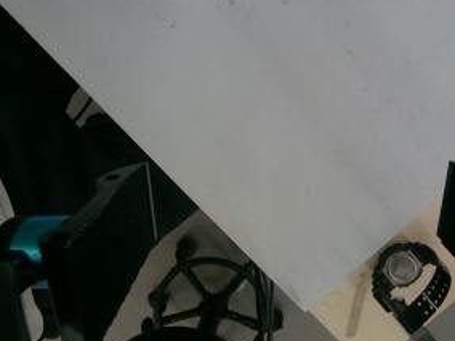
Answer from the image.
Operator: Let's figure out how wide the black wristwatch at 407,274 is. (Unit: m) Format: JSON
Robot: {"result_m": 0.084}
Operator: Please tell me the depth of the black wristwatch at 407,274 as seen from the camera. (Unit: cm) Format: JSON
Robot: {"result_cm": 39.8}
